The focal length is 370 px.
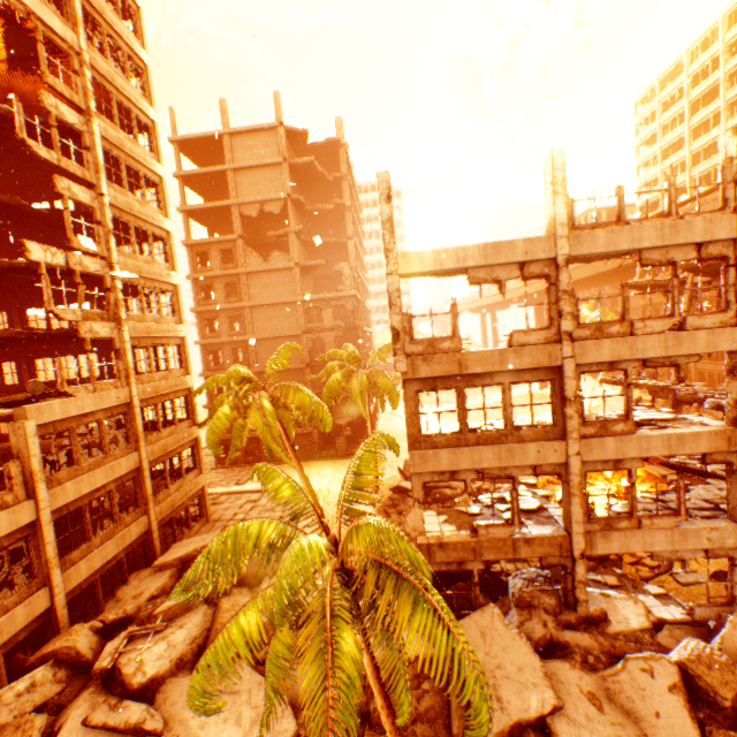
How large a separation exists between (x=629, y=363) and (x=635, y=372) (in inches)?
656

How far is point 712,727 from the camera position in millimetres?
8805

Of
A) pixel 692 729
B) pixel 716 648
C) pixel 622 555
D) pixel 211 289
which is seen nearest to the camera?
pixel 692 729

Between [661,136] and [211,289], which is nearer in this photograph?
[211,289]

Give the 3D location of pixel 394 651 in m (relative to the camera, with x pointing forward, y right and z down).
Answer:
(6.38, 0.45, 4.90)

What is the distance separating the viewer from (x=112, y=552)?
15.0 meters

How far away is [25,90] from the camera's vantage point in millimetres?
17766

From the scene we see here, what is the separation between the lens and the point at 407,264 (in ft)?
36.6

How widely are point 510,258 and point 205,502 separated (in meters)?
21.5

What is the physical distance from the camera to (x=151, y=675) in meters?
10.8

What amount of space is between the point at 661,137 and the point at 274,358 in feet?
207

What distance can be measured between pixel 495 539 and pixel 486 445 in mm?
3043

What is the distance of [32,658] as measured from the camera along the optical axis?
36.3 feet

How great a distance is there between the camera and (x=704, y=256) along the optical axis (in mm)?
10695

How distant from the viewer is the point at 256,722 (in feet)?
33.5

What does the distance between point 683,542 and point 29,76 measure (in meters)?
32.0

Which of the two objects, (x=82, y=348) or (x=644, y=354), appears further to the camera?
(x=82, y=348)

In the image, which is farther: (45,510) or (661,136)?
(661,136)

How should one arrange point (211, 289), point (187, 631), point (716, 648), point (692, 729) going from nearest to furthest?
1. point (692, 729)
2. point (716, 648)
3. point (187, 631)
4. point (211, 289)

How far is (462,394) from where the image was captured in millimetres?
11516

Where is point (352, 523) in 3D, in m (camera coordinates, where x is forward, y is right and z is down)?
(6.71, -0.28, 2.82)

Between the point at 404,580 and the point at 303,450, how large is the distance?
30518 millimetres

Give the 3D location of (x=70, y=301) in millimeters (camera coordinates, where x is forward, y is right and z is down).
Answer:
(21875, -17671, -3999)
